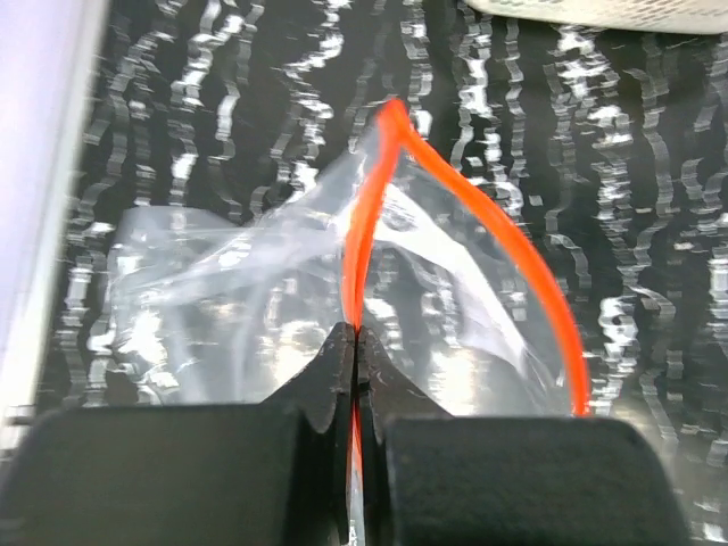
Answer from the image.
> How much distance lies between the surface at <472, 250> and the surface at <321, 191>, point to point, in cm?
15.5 cm
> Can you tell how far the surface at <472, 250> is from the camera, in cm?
41.6 cm
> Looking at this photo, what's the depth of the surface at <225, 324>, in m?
0.417 m
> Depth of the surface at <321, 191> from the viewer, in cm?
43.0 cm
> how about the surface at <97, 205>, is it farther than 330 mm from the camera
Yes
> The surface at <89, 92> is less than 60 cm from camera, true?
Yes
